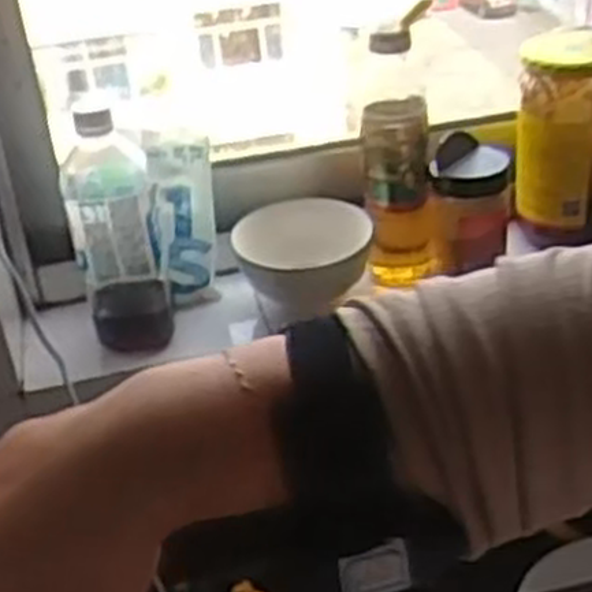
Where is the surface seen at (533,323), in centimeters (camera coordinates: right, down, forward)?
(8.1, 0.9, 36.4)

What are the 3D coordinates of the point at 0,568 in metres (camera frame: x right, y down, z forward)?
(-0.102, 0.094, 0.376)

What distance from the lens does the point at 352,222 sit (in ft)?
3.017

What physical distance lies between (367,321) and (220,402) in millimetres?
58

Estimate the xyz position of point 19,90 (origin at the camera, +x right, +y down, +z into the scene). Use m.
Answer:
(-0.223, -0.165, 0.903)

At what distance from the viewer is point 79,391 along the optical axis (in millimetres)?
837

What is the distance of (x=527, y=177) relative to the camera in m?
0.922

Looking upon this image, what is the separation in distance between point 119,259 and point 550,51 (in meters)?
0.391

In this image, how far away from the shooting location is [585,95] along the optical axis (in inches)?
35.05

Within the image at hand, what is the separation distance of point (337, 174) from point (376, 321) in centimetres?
61.9

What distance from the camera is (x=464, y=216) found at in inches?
34.38

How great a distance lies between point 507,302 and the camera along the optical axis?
369mm

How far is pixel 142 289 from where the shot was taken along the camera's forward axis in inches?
34.34

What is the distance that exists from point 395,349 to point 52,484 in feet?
0.407

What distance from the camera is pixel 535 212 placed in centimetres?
93.9

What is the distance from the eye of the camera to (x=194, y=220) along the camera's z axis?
92.9cm

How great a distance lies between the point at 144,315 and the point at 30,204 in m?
0.153
